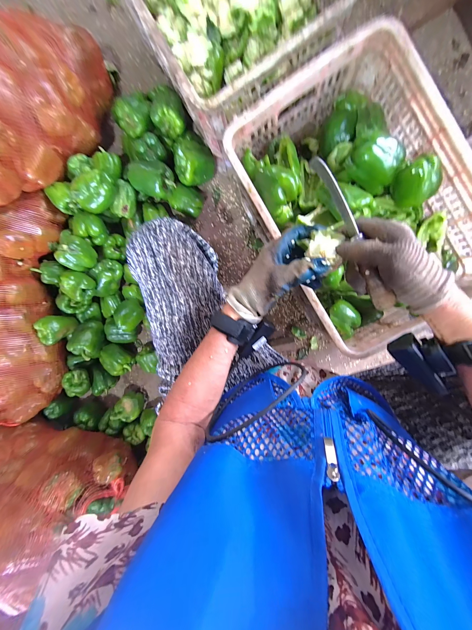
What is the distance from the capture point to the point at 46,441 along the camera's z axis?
694mm

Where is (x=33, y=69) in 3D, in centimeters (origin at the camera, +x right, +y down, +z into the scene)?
(-46.4, -56.3, 53.4)

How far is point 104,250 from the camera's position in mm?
711

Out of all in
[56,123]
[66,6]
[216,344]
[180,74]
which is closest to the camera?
[216,344]

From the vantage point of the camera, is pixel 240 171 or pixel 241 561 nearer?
pixel 241 561

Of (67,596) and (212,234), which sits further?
(212,234)

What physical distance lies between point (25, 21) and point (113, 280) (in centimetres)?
66.1

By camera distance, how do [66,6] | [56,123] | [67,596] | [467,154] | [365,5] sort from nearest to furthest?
[67,596], [467,154], [56,123], [365,5], [66,6]

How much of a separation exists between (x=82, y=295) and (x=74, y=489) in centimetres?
51.0

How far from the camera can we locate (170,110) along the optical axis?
0.60 metres

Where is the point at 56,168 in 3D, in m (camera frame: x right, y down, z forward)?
(-0.471, -0.384, 0.612)

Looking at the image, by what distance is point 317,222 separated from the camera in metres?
0.47

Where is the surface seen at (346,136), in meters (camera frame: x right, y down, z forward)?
(0.234, -0.376, 0.492)

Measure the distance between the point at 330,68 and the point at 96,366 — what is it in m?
0.98

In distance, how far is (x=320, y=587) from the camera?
0.14 meters

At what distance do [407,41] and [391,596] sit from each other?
0.69 metres

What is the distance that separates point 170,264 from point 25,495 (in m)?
0.71

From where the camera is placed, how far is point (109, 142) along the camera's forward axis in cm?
77.8

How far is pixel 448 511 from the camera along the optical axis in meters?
0.18

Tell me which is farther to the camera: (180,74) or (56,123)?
(56,123)

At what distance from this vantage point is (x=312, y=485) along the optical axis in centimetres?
17.7

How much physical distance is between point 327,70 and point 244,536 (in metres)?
0.69

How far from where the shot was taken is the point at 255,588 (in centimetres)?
14.6
